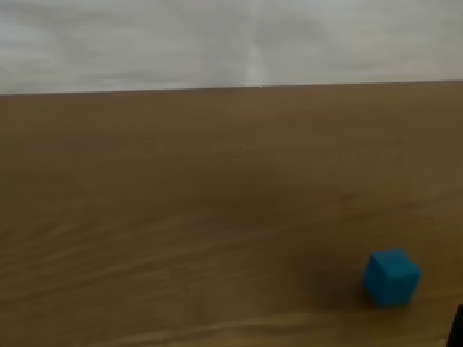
The camera is separated from the surface at (x=333, y=5) by 65.3cm.
A straight line from the surface at (x=363, y=253) to the surface at (x=123, y=165) would be 23.1cm long.
The segment joining the surface at (x=333, y=5) and the surface at (x=330, y=308) has a length of 43.9cm.
